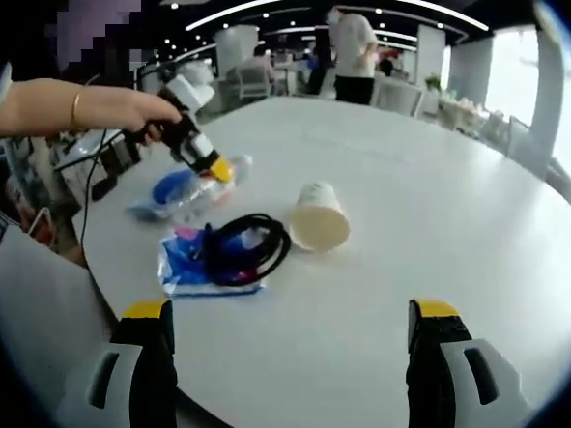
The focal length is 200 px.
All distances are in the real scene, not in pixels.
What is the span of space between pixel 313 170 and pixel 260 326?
303 millimetres

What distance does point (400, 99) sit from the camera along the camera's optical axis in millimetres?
1181

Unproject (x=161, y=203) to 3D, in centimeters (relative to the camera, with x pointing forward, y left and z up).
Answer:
(32.5, 22.5, 1.9)

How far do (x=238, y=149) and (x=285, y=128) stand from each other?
182 millimetres

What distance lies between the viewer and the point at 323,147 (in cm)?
48.3

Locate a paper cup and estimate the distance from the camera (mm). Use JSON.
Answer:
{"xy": [318, 217], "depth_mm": 225}

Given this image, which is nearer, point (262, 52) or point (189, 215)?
point (189, 215)

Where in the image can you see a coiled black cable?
[244, 248]

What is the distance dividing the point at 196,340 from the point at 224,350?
33 millimetres

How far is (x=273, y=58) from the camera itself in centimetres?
262.2

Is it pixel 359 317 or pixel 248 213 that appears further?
pixel 248 213

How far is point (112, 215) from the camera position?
327mm

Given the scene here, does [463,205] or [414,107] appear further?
[414,107]

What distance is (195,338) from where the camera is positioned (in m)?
0.172

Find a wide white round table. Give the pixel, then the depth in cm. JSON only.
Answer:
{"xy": [440, 208], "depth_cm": 30.0}

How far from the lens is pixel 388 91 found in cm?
114.6

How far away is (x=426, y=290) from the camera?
0.194 metres

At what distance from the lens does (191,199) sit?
31.3cm

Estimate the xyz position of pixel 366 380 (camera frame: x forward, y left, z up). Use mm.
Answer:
(133, -75, -155)

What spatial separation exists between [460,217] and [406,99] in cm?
137.0
